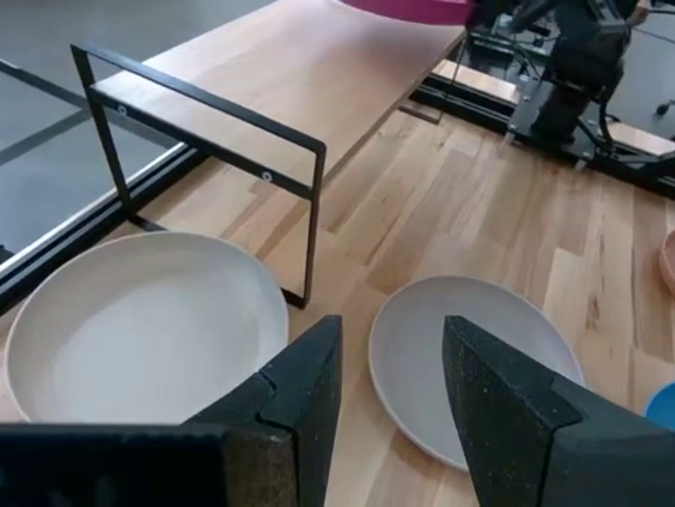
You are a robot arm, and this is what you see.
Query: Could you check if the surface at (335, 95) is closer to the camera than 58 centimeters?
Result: Yes.
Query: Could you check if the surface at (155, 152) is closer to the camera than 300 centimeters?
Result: Yes.
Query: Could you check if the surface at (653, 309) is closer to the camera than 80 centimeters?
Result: Yes.
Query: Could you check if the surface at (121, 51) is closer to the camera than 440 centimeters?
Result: Yes.
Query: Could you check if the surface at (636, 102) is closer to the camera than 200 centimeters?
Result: No.
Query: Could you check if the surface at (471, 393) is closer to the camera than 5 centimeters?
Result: No.
